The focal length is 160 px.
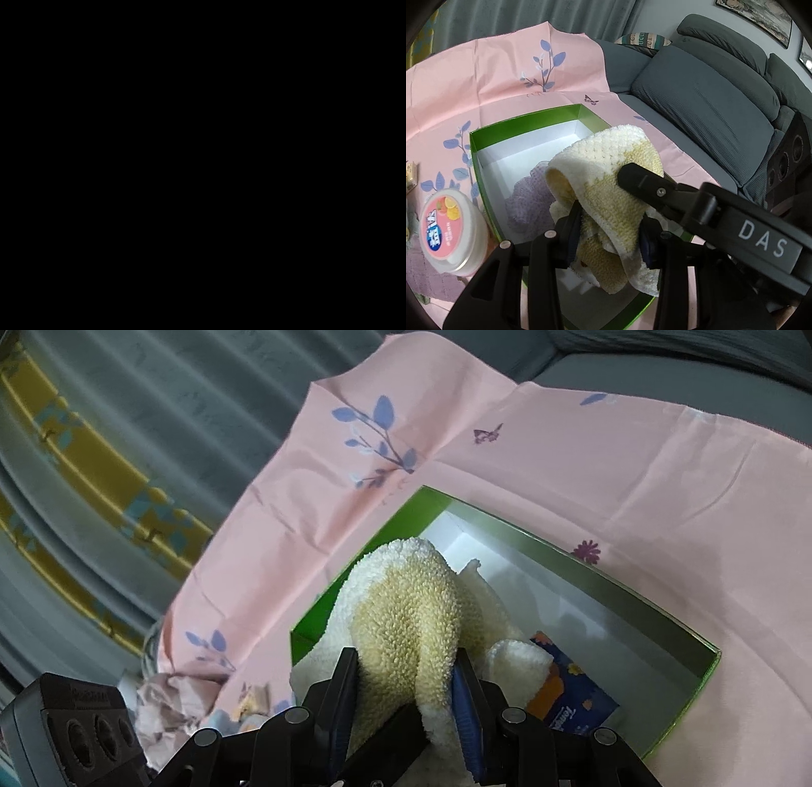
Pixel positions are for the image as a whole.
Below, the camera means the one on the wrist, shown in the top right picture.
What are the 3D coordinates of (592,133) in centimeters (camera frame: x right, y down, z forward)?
(-3.1, -5.8, 27.3)

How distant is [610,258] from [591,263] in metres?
0.014

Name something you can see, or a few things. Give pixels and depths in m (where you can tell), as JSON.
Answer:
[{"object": "pink fruit-printed lid", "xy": [448, 225]}, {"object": "grey sofa", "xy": [710, 101], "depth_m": 0.476}, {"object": "pale purple knitted cloth", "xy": [528, 200], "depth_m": 0.164}]

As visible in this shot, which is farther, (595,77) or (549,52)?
(595,77)

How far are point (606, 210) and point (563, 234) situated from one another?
0.030 meters

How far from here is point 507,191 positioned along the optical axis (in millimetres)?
183

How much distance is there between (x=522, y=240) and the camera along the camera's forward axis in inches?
5.89

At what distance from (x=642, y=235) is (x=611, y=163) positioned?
5.1 cm

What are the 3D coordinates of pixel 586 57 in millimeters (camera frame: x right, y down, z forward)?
(-81, -385, 452)

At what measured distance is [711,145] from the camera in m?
0.488

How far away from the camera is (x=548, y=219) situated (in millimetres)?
162

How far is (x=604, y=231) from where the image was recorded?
0.292ft

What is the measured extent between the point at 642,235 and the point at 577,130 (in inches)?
10.11

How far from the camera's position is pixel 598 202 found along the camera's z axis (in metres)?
0.092

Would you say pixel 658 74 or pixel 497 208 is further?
pixel 658 74

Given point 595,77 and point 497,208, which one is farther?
point 595,77

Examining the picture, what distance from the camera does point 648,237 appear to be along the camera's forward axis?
7.5cm

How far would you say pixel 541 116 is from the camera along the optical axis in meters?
0.222
